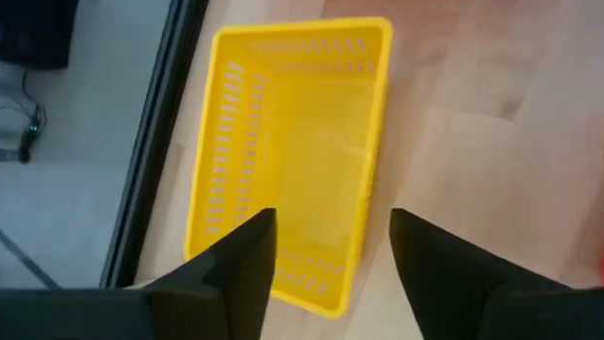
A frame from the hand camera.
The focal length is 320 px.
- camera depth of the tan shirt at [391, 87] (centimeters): Can't see any tan shirt.
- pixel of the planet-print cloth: Not in view.
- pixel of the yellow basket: [294, 160]
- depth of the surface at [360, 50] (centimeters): 17.8
